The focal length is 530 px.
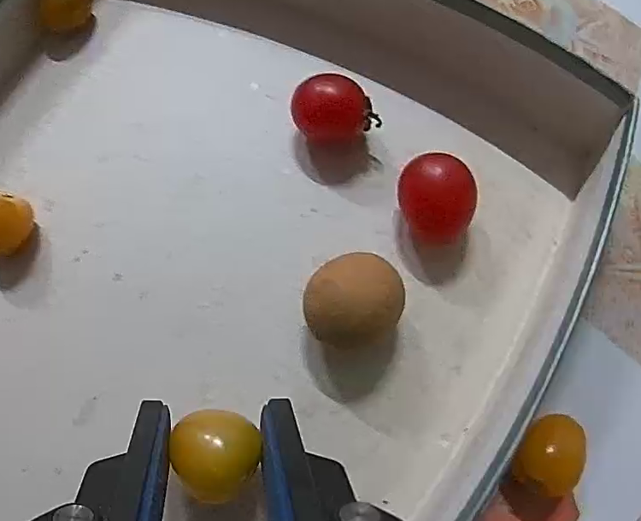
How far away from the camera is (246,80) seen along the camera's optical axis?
0.166 metres

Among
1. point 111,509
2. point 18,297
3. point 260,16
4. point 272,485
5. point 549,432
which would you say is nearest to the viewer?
point 111,509

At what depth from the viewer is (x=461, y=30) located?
0.146 meters

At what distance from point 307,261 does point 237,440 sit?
5.5cm

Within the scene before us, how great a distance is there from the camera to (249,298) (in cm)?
14.5

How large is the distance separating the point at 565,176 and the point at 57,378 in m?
0.169

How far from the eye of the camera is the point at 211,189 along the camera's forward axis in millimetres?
155

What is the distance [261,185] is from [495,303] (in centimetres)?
7.6

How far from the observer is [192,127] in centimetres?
16.1

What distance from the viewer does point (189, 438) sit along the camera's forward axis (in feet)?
0.363

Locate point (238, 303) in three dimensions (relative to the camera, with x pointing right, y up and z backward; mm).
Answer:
(-23, -12, -144)

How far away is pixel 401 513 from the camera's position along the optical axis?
0.128 metres

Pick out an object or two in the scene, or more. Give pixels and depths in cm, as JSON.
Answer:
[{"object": "orange tomato", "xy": [551, 453], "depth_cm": 11.9}, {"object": "yellow tomato", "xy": [214, 453], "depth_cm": 10.9}]

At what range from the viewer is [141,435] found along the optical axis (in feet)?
0.323

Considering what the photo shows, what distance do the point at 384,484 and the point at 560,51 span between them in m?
0.129

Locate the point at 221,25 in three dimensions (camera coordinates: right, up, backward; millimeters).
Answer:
(-32, 85, -174)

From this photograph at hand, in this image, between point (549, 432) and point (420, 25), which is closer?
point (549, 432)

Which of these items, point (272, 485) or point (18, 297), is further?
point (18, 297)
